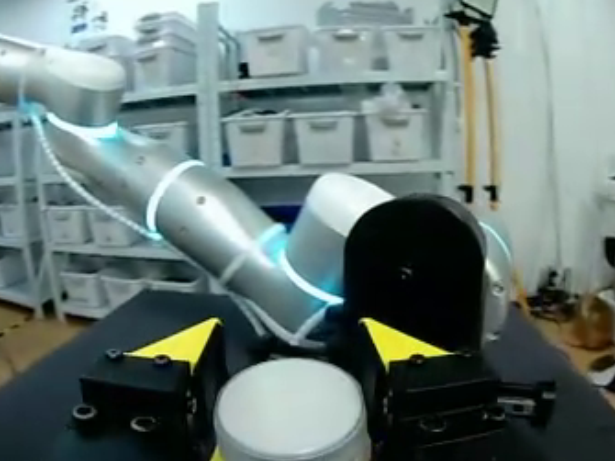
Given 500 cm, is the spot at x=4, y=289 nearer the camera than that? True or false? True.
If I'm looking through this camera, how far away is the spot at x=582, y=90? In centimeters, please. About 191.6 cm.
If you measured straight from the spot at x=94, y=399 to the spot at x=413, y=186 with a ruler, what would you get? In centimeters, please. About 216.0 cm.
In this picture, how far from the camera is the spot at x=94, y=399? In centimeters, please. About 7.3 cm.
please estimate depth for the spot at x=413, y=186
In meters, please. About 2.114 m.
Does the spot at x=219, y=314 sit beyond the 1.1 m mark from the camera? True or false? False.
